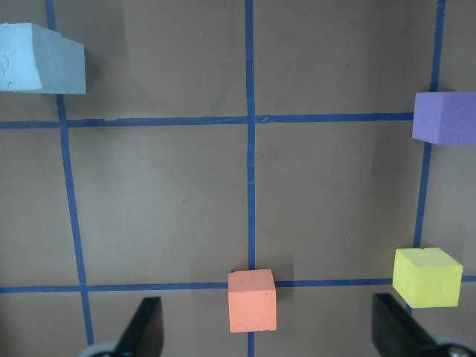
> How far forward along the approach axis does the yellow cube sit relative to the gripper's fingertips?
Approximately 27.0 cm
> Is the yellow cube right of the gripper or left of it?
Right
